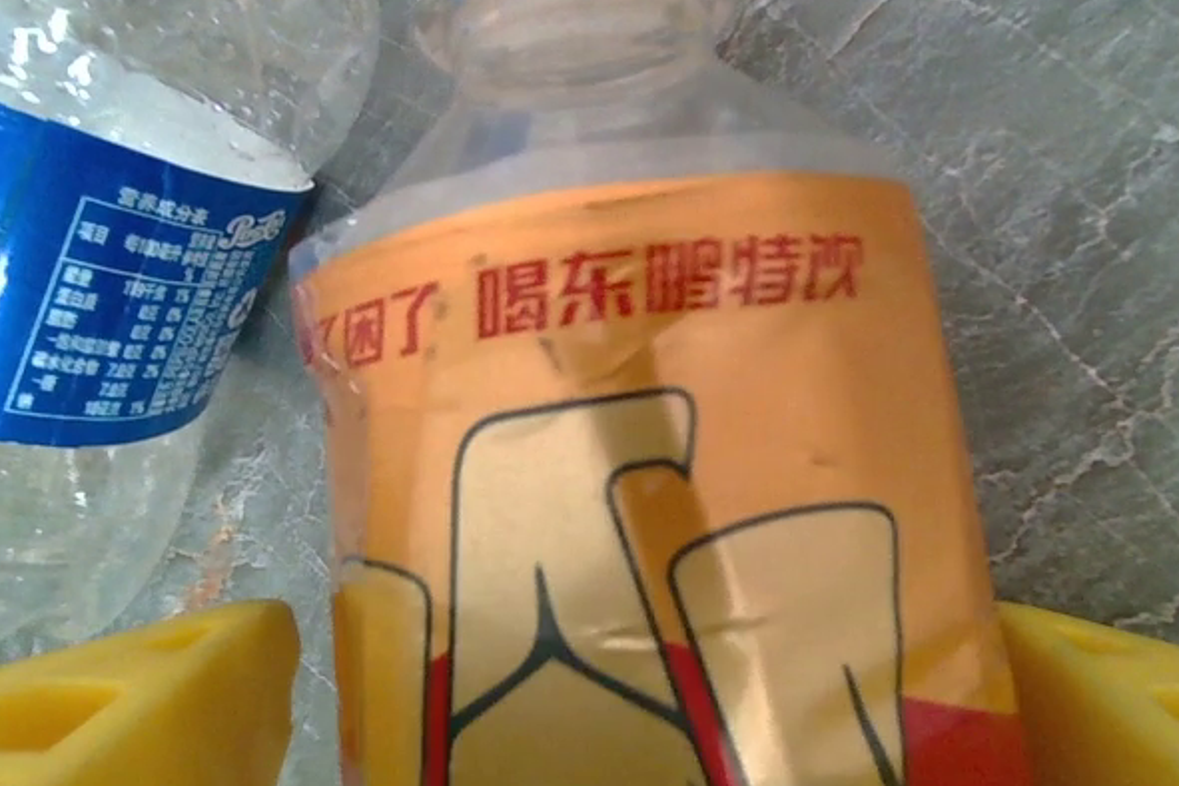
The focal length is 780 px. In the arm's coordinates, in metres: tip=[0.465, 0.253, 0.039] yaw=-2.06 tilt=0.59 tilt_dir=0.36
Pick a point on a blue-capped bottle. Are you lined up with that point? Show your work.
Blue-capped bottle: at (180, 24)
Going straight down, the gripper lands at: (633, 639)
Offset right in the image ≈ -0.099 m
Offset up in the image ≈ 0.091 m
Image right, in the arm's axes = (cos(yaw), sin(yaw)) = (cos(-2.06), sin(-2.06)) = (-0.470, -0.883)
Image up, in the arm's axes = (-sin(yaw), cos(yaw)) = (0.883, -0.470)
Move = offset right * image right + offset up * image up = -0.099 * (-0.470, -0.883) + 0.091 * (0.883, -0.470) = (0.127, 0.045) m
New position = tip + move = (0.465, 0.253) + (0.127, 0.045) = (0.592, 0.298) m
Length of the move = sqrt(0.127^2 + 0.045^2) = 0.135 m
Lined up (within 0.02 m)? 0.135 >= 0.02, so no
